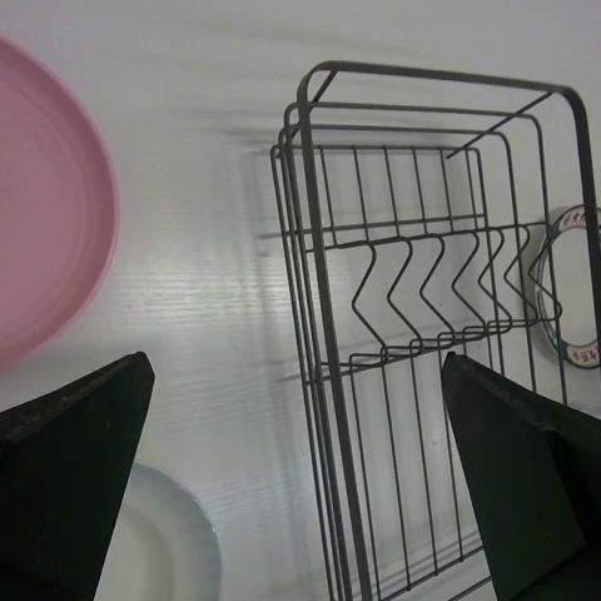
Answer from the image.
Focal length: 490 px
* **the pink plate near (15, 193) lateral side vs the fingertips:** Left.
* **forward gap from the fingertips along the tool axis to the pink plate near (15, 193):** 15.2 cm.
* **distance from fingertips to the dish rack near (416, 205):** 31.5 cm.
* **TCP lateral offset to the white plate near (163, 557):** Left: 9.3 cm.
